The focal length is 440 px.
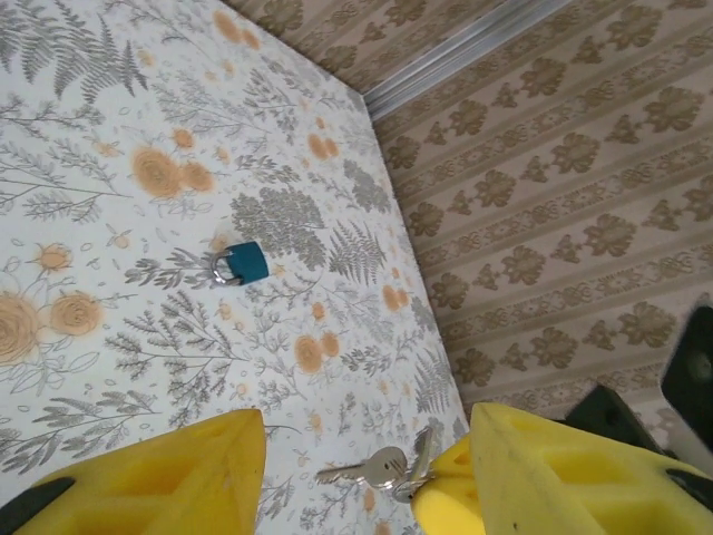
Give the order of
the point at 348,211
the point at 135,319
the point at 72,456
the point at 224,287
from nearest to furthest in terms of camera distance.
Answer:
the point at 72,456 → the point at 135,319 → the point at 224,287 → the point at 348,211

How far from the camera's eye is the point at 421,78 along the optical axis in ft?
2.653

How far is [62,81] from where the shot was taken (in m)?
0.322

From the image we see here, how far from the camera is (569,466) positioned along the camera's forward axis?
0.236ft

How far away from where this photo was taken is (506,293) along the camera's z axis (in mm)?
734

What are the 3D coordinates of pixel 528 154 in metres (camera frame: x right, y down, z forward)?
(0.280, -0.190, 0.720)

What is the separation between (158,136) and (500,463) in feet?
1.298

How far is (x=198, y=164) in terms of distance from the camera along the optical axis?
410 millimetres

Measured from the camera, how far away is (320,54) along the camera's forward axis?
705 millimetres

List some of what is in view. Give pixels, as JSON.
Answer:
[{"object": "silver key", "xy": [379, 468]}]

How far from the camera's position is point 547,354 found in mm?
697

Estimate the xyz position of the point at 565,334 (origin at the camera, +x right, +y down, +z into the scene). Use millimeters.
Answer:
(325, 106, 684)

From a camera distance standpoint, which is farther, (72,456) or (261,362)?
(261,362)

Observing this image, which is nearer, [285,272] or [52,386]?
[52,386]

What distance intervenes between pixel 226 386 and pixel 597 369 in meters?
0.567

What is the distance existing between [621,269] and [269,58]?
1.946 ft

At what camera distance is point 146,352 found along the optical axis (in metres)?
0.304

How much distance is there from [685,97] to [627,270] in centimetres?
25.6
